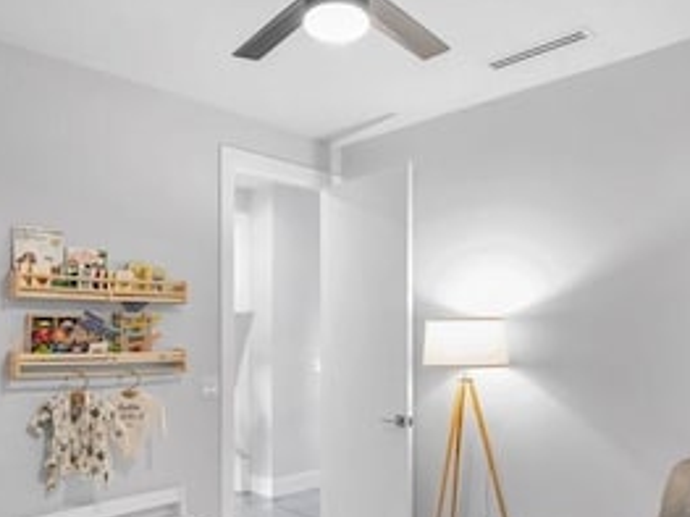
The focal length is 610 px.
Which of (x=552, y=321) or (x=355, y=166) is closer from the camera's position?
(x=552, y=321)

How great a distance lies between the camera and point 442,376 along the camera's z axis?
3435 mm

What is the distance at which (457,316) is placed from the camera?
11.1 feet

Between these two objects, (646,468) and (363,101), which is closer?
(646,468)

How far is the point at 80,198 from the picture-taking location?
2.90 metres

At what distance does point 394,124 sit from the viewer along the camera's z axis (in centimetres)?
373

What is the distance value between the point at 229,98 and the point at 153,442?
1807 mm

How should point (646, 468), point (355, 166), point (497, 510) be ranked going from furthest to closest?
point (355, 166) > point (497, 510) > point (646, 468)

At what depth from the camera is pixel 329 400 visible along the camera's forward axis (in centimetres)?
374

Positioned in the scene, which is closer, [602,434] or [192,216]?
[602,434]

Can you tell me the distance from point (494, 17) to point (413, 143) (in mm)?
1256

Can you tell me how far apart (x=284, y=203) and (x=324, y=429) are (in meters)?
2.13

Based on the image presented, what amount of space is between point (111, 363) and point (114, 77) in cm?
136

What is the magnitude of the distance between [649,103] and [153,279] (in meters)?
2.42

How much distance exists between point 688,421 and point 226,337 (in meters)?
2.28

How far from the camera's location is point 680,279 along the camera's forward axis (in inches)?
100

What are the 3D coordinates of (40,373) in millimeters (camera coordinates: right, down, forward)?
(-1331, 527, 2668)

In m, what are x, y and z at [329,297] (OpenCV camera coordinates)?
(-0.09, 0.28, 3.87)

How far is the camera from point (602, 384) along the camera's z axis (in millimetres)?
2741

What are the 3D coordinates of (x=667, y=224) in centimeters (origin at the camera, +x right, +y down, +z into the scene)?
(139, -13, 262)

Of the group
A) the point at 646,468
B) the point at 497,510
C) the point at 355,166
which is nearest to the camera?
the point at 646,468

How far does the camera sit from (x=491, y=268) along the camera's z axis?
3.26 meters

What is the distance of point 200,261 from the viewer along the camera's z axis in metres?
3.28
